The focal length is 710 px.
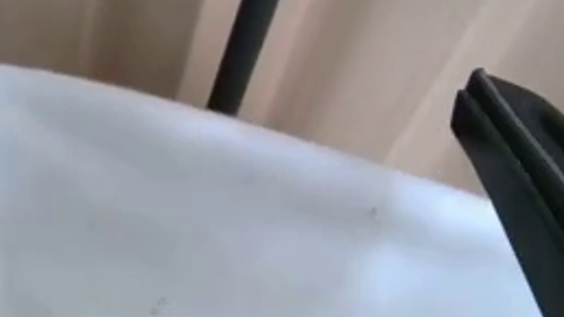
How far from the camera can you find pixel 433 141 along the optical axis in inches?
30.47

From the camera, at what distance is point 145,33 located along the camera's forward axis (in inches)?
26.88

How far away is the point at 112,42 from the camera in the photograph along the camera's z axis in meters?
0.695

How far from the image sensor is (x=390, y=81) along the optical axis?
72.4 centimetres

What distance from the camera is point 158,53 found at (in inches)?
27.54

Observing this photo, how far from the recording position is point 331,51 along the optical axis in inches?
27.38

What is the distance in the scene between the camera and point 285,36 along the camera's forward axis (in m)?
0.685

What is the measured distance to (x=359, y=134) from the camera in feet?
2.542

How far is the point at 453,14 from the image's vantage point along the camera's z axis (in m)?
0.660

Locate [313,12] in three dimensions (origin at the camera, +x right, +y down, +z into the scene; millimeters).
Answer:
(27, -135, 663)
